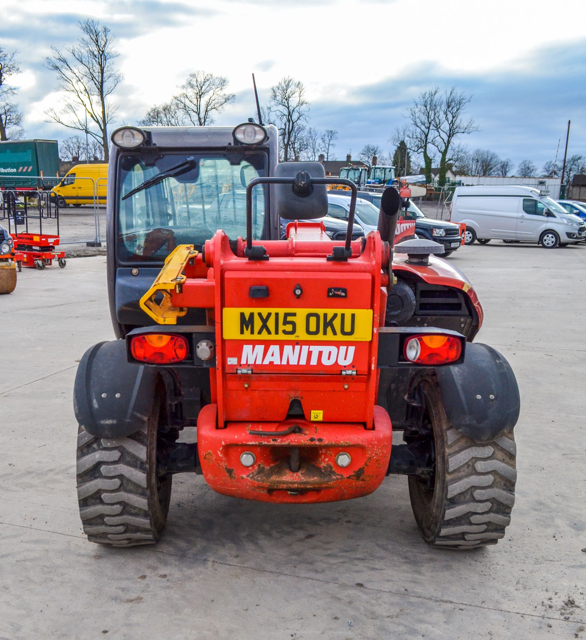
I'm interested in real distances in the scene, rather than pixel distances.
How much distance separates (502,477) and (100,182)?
1166 inches

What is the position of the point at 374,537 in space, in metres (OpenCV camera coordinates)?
(0.43, 1.14, 3.29)

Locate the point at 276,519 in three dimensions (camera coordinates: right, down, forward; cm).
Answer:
(-9, 111, 348)

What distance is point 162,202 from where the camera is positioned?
4.59 metres

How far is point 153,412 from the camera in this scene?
302 cm

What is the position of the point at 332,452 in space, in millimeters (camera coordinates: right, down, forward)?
(170, 565, 2670)

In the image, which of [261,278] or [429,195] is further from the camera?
[429,195]

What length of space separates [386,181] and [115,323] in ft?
89.7

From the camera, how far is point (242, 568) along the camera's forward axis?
298 cm

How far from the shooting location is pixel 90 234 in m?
21.6

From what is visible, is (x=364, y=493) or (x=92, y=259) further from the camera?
(x=92, y=259)

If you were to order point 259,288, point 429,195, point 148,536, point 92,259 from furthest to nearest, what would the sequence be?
point 429,195 → point 92,259 → point 148,536 → point 259,288

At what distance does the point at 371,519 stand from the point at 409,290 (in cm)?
154

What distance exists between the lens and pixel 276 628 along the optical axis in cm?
256

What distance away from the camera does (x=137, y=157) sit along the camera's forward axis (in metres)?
4.52

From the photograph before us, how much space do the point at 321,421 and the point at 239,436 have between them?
36 centimetres

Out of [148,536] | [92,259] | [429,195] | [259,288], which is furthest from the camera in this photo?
[429,195]

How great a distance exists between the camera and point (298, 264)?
2.55 metres

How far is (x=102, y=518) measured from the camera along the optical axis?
2.94 metres

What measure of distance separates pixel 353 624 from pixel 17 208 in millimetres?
19626

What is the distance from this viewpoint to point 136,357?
2.67 meters

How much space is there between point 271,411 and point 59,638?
4.04 ft

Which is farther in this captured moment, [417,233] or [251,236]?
[417,233]
